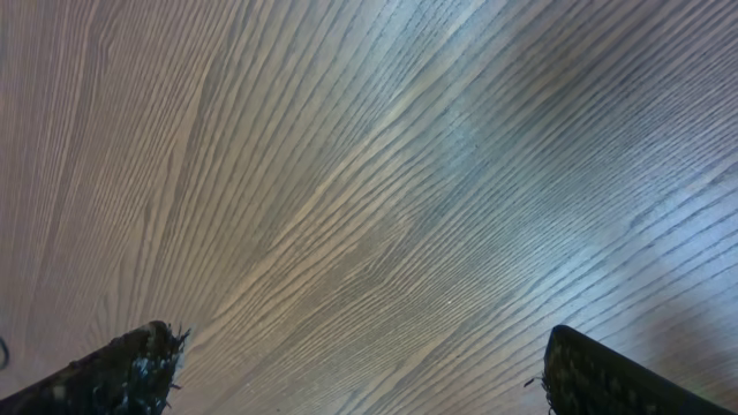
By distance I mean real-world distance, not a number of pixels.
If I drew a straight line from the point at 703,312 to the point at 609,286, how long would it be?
5.9 centimetres
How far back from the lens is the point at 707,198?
22.1 centimetres
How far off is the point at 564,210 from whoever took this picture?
24.9 centimetres
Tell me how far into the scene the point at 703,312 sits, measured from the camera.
25.0 centimetres
